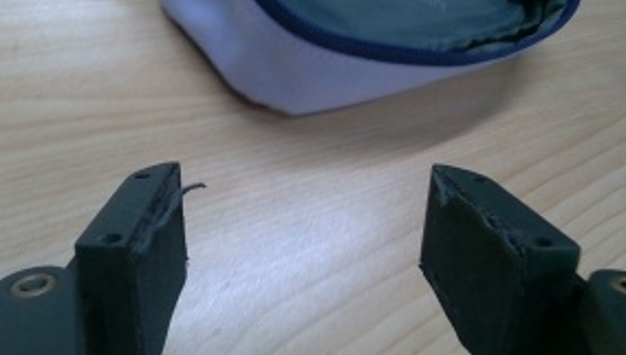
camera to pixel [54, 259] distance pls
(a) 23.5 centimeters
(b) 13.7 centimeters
(b) 13.7 centimeters
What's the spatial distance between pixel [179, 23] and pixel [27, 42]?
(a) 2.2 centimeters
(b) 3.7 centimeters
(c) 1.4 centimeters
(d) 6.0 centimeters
(d) 6.0 centimeters
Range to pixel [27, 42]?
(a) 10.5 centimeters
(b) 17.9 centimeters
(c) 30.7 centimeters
(b) 17.9 centimeters
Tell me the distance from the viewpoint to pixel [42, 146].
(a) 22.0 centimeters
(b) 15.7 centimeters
(b) 15.7 centimeters
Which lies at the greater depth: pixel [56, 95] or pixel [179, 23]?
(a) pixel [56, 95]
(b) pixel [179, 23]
(b) pixel [179, 23]
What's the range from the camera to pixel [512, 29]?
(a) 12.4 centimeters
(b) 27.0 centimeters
(b) 27.0 centimeters
